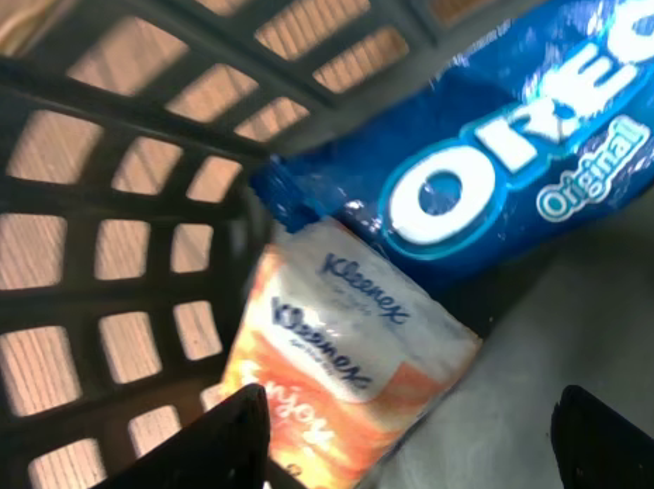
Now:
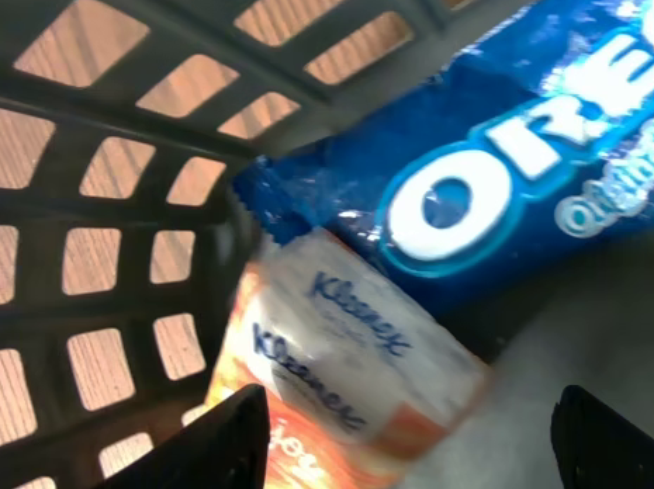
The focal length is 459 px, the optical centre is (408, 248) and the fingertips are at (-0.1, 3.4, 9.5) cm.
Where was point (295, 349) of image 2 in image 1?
[310, 318]
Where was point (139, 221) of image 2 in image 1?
[164, 215]
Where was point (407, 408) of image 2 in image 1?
[407, 367]
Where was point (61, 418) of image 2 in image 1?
[97, 387]
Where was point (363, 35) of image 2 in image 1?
[364, 49]
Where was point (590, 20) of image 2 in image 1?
[562, 33]
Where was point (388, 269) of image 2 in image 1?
[389, 253]
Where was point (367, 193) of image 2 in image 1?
[370, 185]
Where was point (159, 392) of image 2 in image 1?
[181, 370]
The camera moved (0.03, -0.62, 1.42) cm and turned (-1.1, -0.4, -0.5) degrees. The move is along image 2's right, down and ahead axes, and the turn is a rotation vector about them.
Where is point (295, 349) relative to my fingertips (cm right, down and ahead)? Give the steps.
Match in image 1: (310, 318)
Lens distortion: small
Corrected for the turn = (310, 318) rotated by (1.1, 0.4, 0.5) degrees = (313, 308)
Shift in y = 308 - 349 = -41 px
Pixels from centre = 308 - 248 = 60 px
Depth = (focal length * move down - pixels from centre * move ahead) / shift = (459 * (-0.62) - 60 * 1.42) / (-41) = (-284.58 - 85.2) / (-41) = -369.78 / (-41) = 9.0 cm
Right of the camera = (x - centre x) * depth / focal length = (295 - 408) * 9.0 / 459 = -2.2 cm
Down from the camera = (y - centre y) * depth / focal length = (349 - 248) * 9.0 / 459 = 2.0 cm
From the fingertips = (right, down, depth) - fingertips = (-2.2, 2.0, 9.0) - (-0.1, 3.4, 9.5) = (-2.1, -1.4, -0.5) cm
Would closing now pinch that exact spot? maybe
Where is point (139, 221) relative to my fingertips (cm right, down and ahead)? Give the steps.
Match in image 1: (164, 215)
Lens distortion: small
Corrected for the turn = (164, 215) rotated by (1.1, 0.4, 0.5) degrees = (168, 204)
Shift in x = 168 - 139 = 29 px
Pixels from centre = 168 - 408 = -240 px
Depth = (focal length * move right - pixels from centre * move ahead) / shift = (459 * 0.03 - (-240) * 1.42) / 29 = (13.77 - (-340.8)) / 29 = 354.57 / 29 = 12.2 cm
Right of the camera = (x - centre x) * depth / focal length = (139 - 408) * 12.2 / 459 = -7.1 cm
Down from the camera = (y - centre y) * depth / focal length = (221 - 248) * 12.2 / 459 = -0.7 cm
From the fingertips = (right, down, depth) - fingertips = (-7.1, -0.7, 12.2) - (-0.1, 3.4, 9.5) = (-7.0, -4.1, 2.7) cm
Would closing now pinch that exact spot? no
